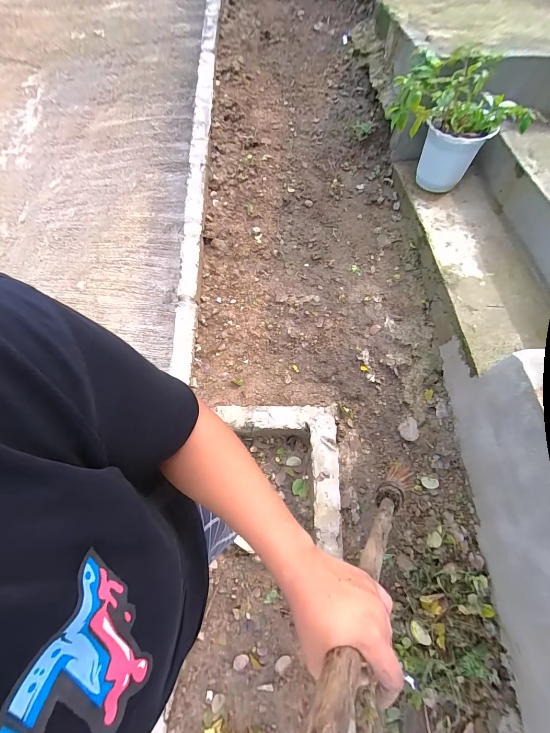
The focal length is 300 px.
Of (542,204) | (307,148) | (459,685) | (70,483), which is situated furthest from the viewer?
(307,148)

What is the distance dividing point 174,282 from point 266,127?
1.013m

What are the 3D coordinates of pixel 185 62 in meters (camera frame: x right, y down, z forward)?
(-0.566, -1.931, 1.911)

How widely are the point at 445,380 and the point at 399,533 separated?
0.609 meters

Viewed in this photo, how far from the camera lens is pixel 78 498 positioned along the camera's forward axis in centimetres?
15.3

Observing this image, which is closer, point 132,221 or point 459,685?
point 459,685

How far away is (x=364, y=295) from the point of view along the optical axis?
1.398 m

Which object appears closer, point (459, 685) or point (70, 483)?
point (70, 483)

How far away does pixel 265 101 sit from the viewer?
1.717 m

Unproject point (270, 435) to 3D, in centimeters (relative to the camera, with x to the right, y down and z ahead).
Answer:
(-2.1, 29.6, 129.7)

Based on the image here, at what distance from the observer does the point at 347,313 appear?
1.384 meters

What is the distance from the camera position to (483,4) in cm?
139.2

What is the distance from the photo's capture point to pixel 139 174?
179.6 centimetres

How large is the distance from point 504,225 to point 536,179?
0.589 ft

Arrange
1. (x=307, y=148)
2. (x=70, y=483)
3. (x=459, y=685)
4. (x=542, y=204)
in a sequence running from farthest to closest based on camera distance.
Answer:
(x=307, y=148) → (x=542, y=204) → (x=459, y=685) → (x=70, y=483)

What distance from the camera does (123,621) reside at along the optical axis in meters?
0.178

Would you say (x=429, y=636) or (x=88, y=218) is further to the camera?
(x=88, y=218)

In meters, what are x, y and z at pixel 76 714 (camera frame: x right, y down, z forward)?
(-0.103, 0.181, 0.157)

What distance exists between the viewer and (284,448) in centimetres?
129.7

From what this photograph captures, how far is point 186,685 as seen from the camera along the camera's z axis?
1050mm

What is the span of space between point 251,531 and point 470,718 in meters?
1.234

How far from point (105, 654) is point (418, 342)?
134.3cm

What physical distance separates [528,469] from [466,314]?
1.866 feet
